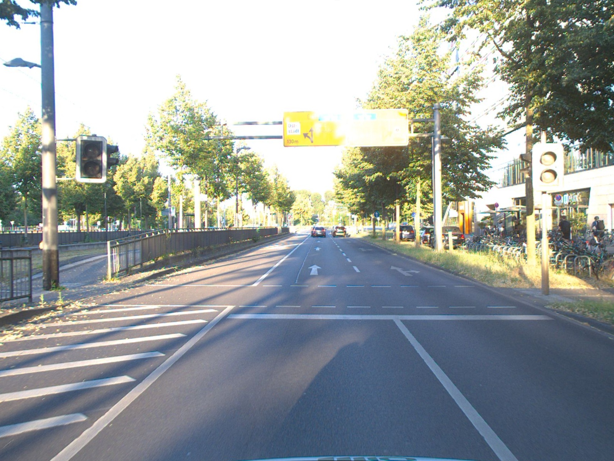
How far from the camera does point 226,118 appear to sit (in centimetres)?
3622

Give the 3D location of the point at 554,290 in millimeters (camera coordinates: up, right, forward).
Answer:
(-1318, 5710, 14078)

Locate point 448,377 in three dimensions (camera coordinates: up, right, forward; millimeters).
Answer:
(-1432, 1447, 6290)

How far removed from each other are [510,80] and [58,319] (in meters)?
12.2

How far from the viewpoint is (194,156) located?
27566 mm

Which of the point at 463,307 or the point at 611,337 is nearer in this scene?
the point at 611,337

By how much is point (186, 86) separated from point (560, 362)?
75.1 ft

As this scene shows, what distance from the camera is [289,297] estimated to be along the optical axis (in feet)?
42.8

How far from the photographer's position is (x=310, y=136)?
31584 millimetres

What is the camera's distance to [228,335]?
8.56 metres

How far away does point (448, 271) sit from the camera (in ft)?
68.0

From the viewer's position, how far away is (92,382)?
20.0 feet

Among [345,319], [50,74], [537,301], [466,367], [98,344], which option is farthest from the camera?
[50,74]

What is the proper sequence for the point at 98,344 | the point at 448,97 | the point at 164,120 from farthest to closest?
the point at 448,97, the point at 164,120, the point at 98,344

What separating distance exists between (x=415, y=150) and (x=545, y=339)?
28.9 m

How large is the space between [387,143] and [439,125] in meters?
6.39

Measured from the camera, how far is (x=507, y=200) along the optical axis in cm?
6132

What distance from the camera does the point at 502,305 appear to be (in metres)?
11.7

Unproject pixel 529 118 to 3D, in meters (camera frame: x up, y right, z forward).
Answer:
(2.95, 6.12, 16.80)

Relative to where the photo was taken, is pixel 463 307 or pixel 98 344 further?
pixel 463 307

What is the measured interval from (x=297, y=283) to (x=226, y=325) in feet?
22.1

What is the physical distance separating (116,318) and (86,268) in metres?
9.23
